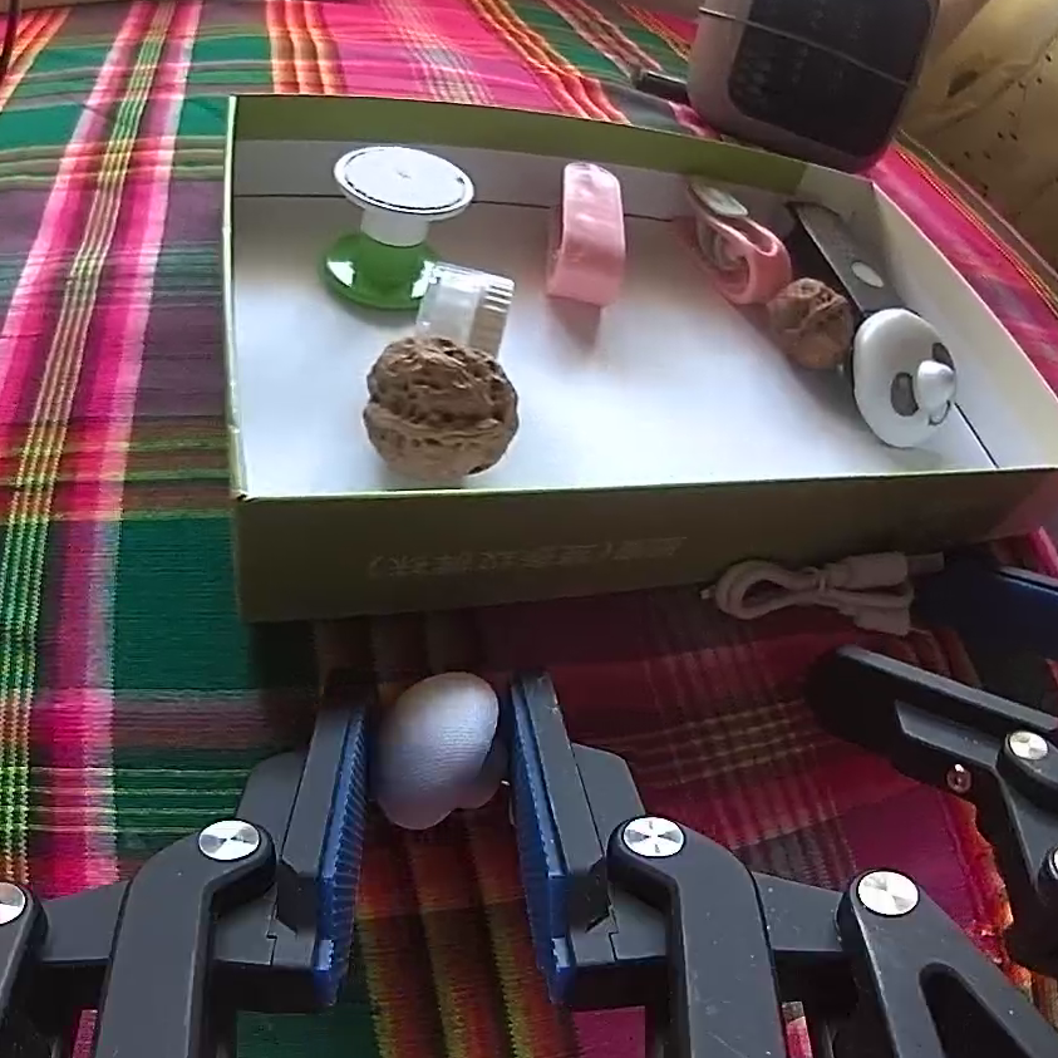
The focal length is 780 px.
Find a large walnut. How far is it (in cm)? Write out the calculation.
Position in the image: (444, 402)
Edges: (367, 402), (516, 416)
Size in the image = √((516 − 367)² + (416 − 402)²) = 150 px
Physical size ≈ 2.9 cm
Depth = focal length × physical size ÷ size in the image = 780 × 2.9 ÷ 150 = 15.1 cm
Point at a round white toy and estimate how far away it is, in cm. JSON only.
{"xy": [437, 752], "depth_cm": 10.4}
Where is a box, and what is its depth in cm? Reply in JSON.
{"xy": [668, 452], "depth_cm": 18.0}
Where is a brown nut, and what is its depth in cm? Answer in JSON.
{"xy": [813, 328], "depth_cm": 20.0}
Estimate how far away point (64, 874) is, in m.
0.101
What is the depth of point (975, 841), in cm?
12.8
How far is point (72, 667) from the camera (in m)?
0.123
